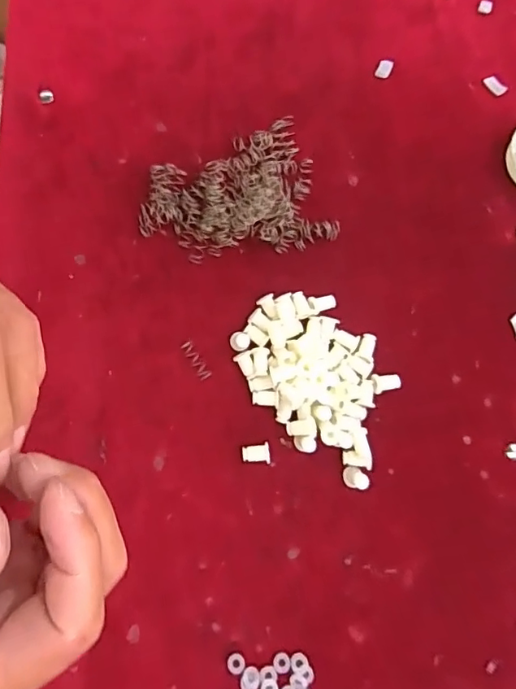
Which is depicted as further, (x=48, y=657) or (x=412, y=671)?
(x=412, y=671)

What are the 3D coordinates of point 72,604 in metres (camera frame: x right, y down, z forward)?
(-0.061, 0.081, 0.174)

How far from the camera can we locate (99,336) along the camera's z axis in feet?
0.979

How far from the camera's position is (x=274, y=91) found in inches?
12.53

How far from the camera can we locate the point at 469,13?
13.88 inches

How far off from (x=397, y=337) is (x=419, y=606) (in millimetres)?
149

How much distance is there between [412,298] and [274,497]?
0.148 meters

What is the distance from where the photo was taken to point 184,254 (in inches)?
12.06

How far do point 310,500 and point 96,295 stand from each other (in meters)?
0.176

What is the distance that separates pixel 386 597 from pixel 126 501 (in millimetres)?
156

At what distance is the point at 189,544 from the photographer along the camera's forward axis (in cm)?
30.8

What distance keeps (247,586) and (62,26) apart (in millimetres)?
369

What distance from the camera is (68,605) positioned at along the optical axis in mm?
174

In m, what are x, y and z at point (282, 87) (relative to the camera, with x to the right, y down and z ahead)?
(0.017, -0.176, 0.319)

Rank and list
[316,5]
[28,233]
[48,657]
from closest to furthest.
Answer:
[48,657]
[28,233]
[316,5]

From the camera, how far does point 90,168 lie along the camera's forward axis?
11.90 inches

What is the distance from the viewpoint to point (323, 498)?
32.4cm

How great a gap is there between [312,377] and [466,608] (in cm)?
15.4

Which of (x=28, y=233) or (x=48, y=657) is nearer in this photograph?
(x=48, y=657)

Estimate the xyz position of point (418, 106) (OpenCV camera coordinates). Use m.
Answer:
(0.111, -0.168, 0.340)

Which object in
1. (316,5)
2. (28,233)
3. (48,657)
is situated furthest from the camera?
(316,5)

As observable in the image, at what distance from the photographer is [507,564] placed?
13.43 inches
